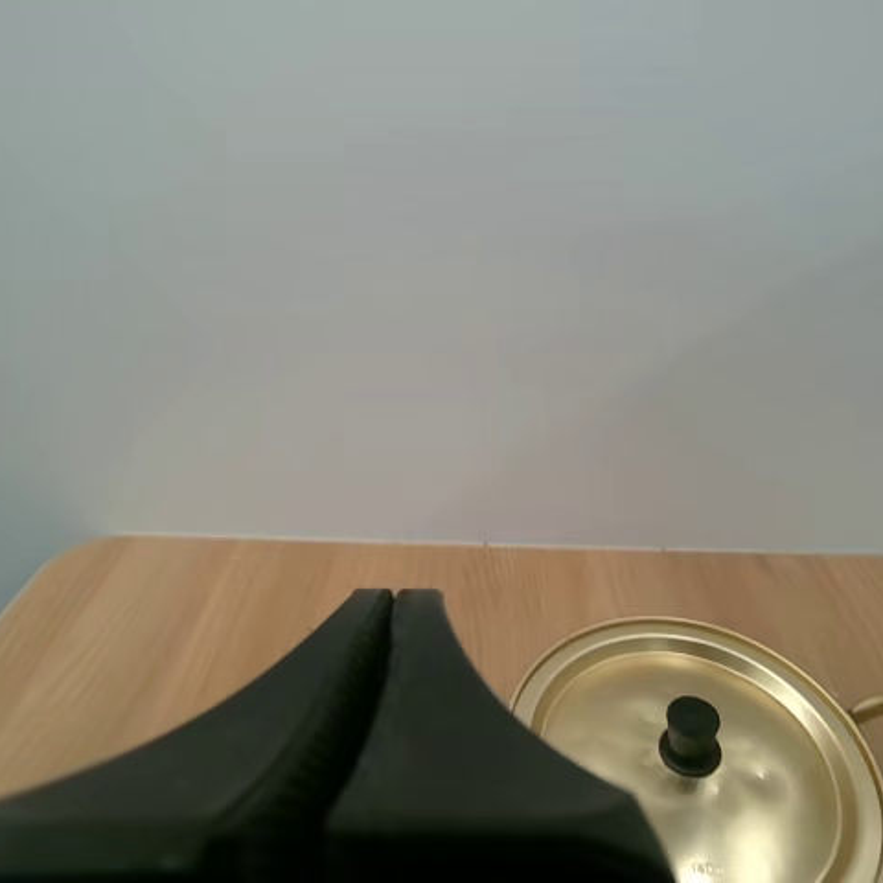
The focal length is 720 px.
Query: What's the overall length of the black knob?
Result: About 34 millimeters, I think.
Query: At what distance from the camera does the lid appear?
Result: The lid sits about 317 millimeters away.
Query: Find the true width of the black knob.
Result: Something like 23 millimeters.
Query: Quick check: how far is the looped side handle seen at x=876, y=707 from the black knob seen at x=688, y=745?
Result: Estimated: 100 millimeters.
